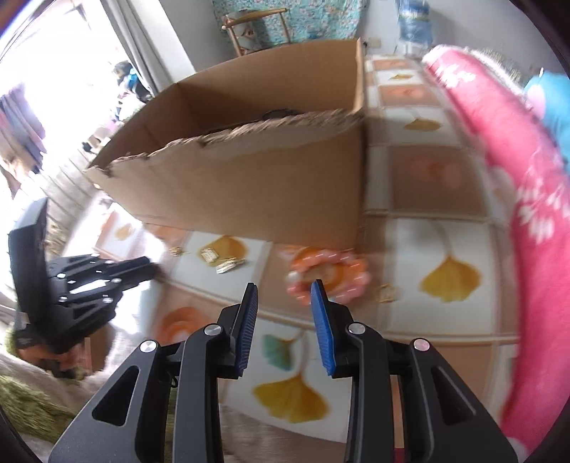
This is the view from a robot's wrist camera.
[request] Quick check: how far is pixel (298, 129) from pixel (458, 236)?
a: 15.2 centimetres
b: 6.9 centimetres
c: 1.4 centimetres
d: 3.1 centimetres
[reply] a
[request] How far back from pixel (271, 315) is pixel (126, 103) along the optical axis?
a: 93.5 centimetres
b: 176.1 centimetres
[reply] a
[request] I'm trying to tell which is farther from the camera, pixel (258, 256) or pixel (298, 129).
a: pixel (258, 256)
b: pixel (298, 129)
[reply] a
